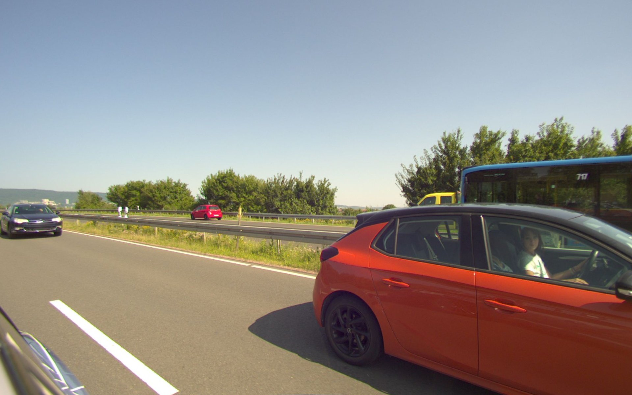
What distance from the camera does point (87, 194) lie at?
77.8 m

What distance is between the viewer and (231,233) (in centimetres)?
1040

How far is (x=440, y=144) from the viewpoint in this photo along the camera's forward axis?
25789 mm

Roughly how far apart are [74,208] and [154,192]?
123 feet

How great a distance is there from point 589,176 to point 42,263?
1522cm

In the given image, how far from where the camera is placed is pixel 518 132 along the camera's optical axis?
888 inches

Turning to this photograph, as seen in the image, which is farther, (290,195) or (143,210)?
(143,210)

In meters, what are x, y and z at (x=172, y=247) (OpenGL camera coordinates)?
(-4.89, -1.73, -11.59)

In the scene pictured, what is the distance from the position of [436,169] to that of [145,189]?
49539 millimetres

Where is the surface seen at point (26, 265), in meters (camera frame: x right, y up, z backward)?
(-7.15, -1.68, -8.25)

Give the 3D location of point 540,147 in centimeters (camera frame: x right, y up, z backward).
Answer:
(1575, 322, -2254)

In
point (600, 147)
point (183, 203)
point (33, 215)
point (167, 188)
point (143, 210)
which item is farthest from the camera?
point (143, 210)

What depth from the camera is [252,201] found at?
38516mm

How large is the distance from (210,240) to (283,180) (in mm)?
24984

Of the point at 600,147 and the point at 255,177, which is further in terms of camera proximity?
the point at 255,177

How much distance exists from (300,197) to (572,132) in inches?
910

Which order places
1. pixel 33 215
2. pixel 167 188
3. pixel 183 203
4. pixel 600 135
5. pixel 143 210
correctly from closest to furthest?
pixel 33 215 → pixel 600 135 → pixel 183 203 → pixel 167 188 → pixel 143 210

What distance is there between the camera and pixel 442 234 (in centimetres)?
376

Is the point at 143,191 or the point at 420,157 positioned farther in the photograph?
the point at 143,191

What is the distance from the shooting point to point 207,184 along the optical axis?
4349cm

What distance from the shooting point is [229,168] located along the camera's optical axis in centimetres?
4153

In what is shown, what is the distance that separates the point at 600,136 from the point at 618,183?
55.6ft

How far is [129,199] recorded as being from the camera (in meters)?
59.1
